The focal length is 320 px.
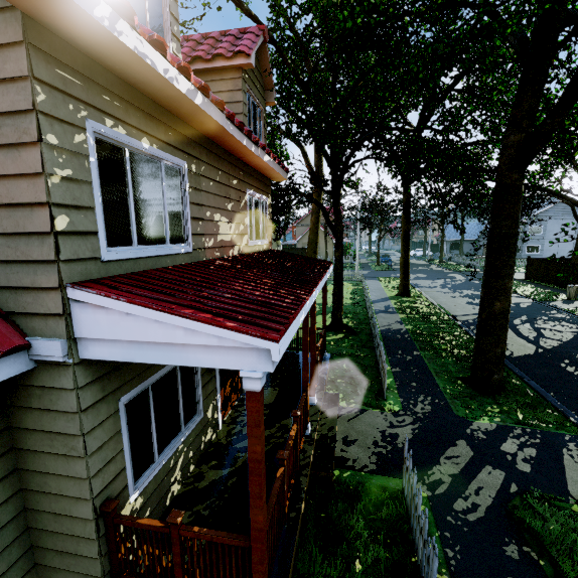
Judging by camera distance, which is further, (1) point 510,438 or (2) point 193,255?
(1) point 510,438

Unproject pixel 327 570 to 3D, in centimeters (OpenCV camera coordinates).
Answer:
(51, 369, 411)

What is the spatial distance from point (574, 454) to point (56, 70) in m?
10.3

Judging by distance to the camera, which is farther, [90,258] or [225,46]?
[225,46]

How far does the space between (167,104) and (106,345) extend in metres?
3.33

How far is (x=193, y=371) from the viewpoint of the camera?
5.58 meters

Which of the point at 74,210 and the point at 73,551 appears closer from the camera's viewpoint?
the point at 74,210

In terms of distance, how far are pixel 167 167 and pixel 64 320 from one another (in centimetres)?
270

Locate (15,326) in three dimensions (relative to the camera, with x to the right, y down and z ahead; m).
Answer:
(-2.66, 0.37, 3.12)

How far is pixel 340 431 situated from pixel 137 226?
19.5ft

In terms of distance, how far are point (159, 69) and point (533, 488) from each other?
8.40 meters

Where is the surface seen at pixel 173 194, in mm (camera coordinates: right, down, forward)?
(-1739, -1411, 4903)

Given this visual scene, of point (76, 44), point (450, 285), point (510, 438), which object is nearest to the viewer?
point (76, 44)

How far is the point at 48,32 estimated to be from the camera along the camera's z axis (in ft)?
9.32

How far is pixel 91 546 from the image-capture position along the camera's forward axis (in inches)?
135

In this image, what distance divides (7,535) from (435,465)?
6.56 meters

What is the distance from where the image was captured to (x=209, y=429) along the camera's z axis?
6152mm

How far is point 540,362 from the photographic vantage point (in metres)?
11.6

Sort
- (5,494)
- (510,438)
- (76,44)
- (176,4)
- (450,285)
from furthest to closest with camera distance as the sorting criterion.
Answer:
1. (450,285)
2. (510,438)
3. (176,4)
4. (5,494)
5. (76,44)

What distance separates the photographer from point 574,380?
10.1m

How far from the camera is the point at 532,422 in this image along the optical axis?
757cm

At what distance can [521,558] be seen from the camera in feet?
14.3

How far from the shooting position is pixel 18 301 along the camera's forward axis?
3.08 m
